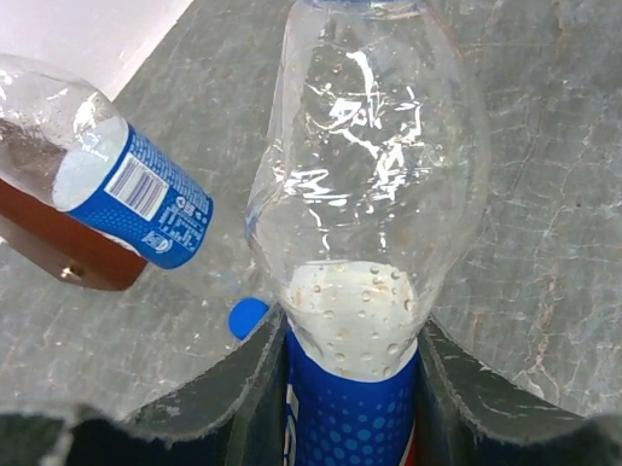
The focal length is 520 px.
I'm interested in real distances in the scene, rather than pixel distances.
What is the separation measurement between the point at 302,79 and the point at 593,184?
265mm

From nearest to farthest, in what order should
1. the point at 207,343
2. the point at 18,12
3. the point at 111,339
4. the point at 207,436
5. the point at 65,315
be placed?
the point at 207,436, the point at 207,343, the point at 111,339, the point at 65,315, the point at 18,12

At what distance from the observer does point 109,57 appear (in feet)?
2.192

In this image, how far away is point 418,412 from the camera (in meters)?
0.104

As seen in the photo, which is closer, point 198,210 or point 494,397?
point 494,397

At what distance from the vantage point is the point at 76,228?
42.1cm

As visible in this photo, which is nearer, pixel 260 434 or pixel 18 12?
pixel 260 434

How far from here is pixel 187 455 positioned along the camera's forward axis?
1.85 inches

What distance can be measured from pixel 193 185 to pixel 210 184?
5.41 inches

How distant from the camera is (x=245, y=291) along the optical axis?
15.45 inches

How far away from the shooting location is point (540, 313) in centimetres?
27.6

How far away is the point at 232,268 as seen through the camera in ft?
1.313

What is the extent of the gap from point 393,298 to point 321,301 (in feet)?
0.039

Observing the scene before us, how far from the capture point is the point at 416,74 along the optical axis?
9.3 cm

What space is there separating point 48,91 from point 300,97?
21.5 centimetres

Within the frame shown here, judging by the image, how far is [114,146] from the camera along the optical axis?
28.9 centimetres

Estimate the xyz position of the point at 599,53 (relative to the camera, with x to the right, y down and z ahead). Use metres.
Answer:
(0.198, -0.123, 0.342)

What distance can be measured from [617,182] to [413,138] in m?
0.259

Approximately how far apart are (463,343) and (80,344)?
326 mm

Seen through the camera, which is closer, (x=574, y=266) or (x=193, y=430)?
(x=193, y=430)

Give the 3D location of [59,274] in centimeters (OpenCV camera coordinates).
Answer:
(-22.0, 3.7, 48.1)

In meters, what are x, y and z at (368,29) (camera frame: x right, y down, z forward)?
(0.011, -0.037, 0.095)

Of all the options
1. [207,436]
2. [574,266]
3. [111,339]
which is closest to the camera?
[207,436]
